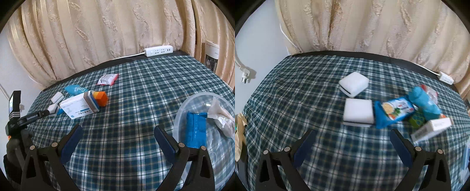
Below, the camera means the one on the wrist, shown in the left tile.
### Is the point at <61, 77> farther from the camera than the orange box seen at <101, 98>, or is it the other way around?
the point at <61, 77>

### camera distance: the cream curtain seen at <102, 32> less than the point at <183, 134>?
no

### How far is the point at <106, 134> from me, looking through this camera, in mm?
194mm

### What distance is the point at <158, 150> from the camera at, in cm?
13.7cm

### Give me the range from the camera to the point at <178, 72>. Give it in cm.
27.6cm

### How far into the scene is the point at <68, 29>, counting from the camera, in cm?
32.4cm

